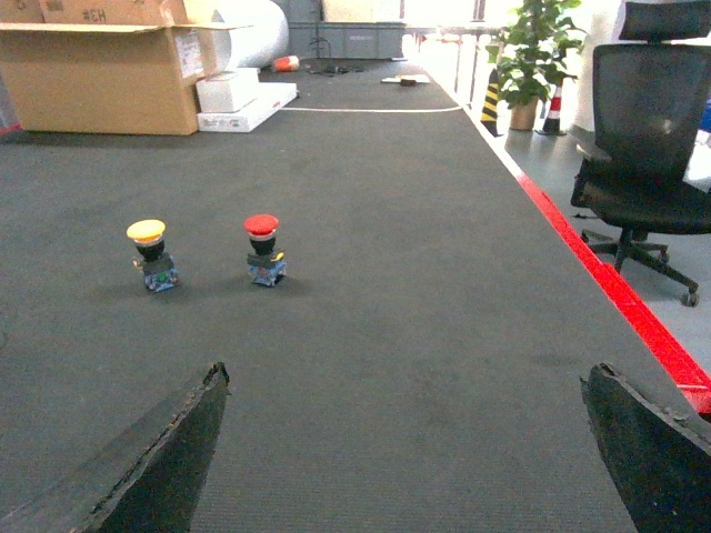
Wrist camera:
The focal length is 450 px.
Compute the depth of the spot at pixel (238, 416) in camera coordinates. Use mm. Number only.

366

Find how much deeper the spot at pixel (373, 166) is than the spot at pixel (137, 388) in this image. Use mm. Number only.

557

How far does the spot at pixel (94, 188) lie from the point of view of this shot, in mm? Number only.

826

